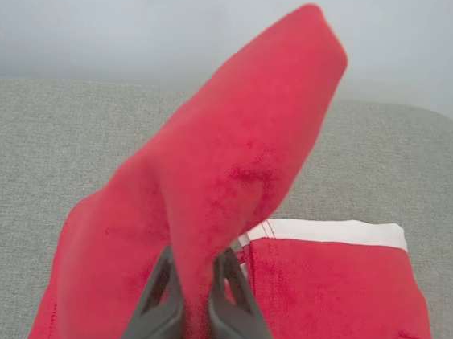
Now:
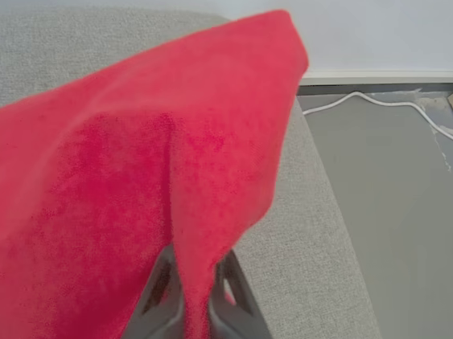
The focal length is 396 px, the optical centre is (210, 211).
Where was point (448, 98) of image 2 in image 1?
out of view
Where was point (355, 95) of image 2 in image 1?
out of view
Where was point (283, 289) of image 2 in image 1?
out of view
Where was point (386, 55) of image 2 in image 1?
out of view
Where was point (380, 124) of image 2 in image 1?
out of view
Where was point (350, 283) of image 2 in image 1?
out of view
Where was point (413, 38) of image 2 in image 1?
out of view
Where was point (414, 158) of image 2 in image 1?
out of view
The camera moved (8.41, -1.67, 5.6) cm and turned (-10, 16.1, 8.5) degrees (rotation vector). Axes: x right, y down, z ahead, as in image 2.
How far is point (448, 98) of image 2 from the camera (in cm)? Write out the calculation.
In image 1: out of view, so can't triangulate
Estimated depth ≈ 92.8 cm
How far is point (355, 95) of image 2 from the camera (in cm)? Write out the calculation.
In image 1: out of view, so can't triangulate
Estimated depth ≈ 83.3 cm
